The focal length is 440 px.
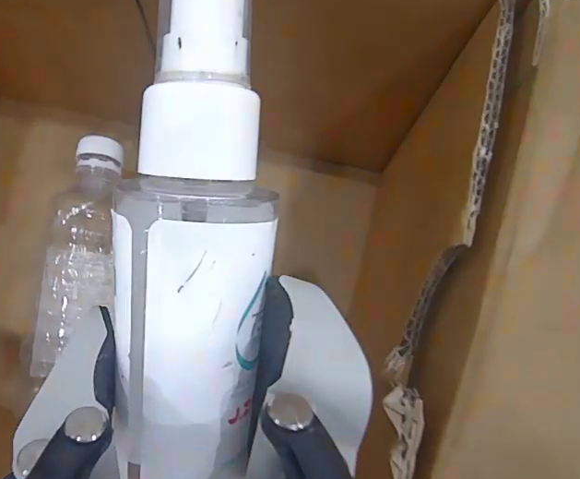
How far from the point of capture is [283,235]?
11.98 inches

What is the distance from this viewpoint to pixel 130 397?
0.092 metres

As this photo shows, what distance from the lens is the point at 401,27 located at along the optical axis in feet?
0.628

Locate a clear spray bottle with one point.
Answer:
(196,281)

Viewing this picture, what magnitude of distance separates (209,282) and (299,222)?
0.730 feet

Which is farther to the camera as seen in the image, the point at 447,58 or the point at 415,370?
the point at 447,58

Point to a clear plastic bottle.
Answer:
[71, 262]

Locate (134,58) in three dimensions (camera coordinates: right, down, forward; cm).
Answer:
(-8.5, -9.7, 24.2)

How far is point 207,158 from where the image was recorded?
8.9 centimetres

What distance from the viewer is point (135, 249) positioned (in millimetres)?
87

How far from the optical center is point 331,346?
0.091 m

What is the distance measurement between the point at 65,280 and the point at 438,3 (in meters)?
0.232

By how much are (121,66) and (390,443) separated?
0.234 m

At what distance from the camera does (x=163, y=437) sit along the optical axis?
0.091m

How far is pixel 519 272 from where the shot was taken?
14.3cm

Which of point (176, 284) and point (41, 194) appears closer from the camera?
point (176, 284)

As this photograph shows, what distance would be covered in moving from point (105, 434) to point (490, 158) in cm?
14.3

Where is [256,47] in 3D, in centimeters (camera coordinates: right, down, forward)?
(-1.7, -8.8, 22.1)

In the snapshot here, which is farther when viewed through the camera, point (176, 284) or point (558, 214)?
point (558, 214)
